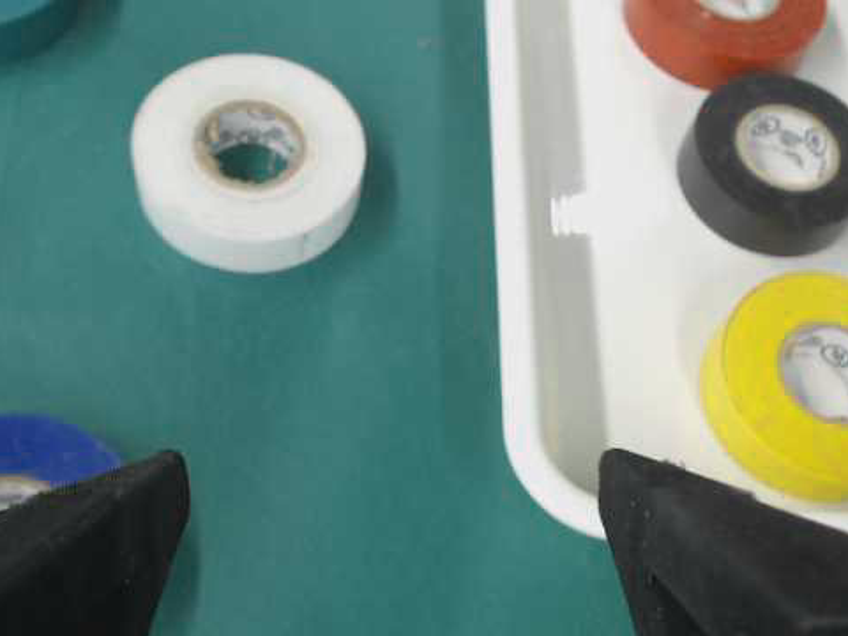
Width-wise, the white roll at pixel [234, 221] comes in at 2.9 inches.
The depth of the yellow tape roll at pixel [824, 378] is 14.6 inches.
